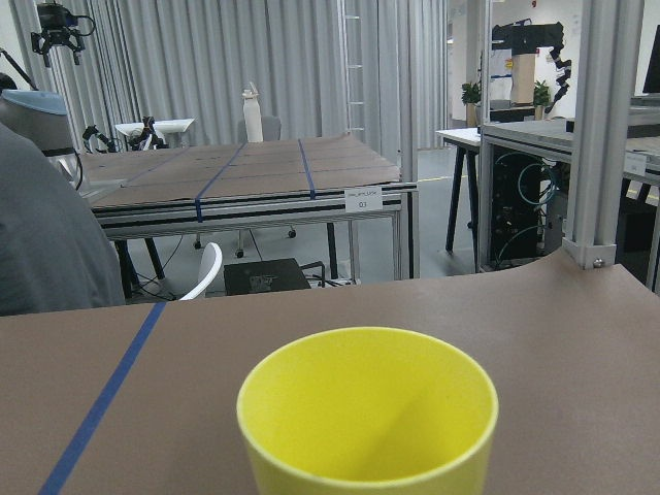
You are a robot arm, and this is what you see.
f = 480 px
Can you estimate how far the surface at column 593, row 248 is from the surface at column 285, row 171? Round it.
96 centimetres.
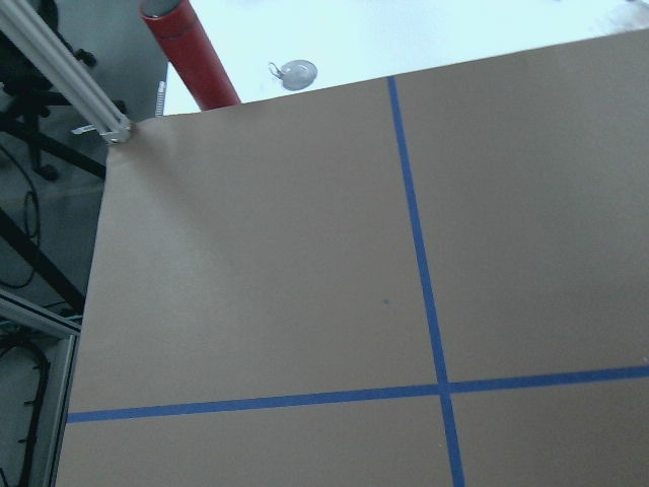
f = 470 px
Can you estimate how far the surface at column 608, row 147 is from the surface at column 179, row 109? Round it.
61 centimetres.
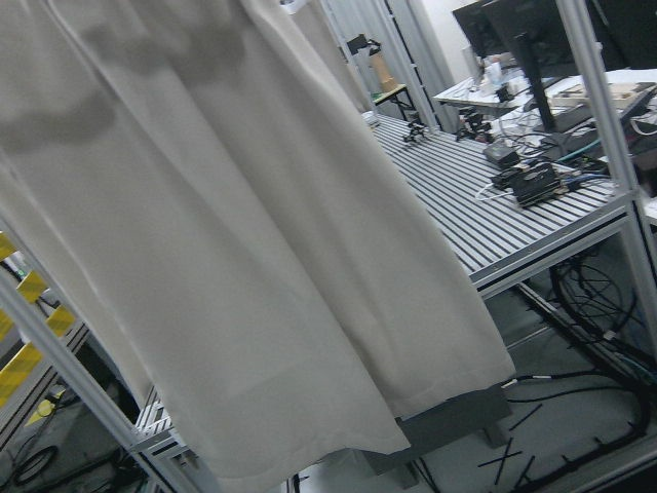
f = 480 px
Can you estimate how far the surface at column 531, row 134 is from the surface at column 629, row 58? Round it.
35 centimetres.
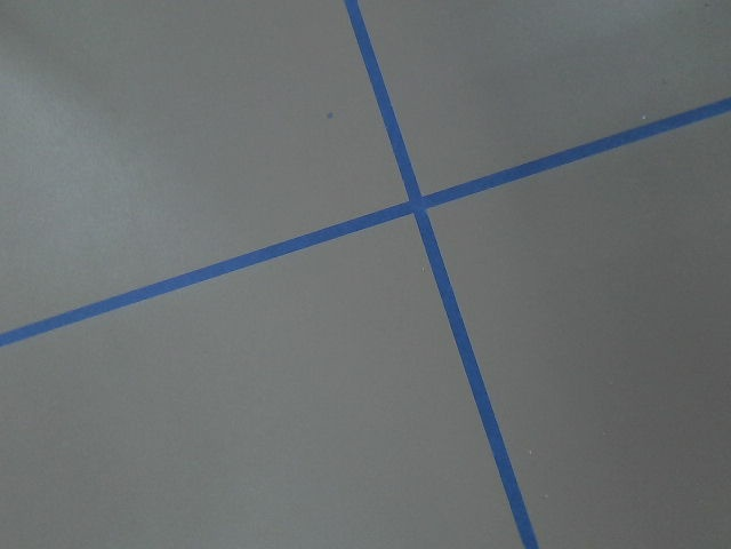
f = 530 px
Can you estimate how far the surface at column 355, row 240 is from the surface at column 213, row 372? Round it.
15 centimetres.
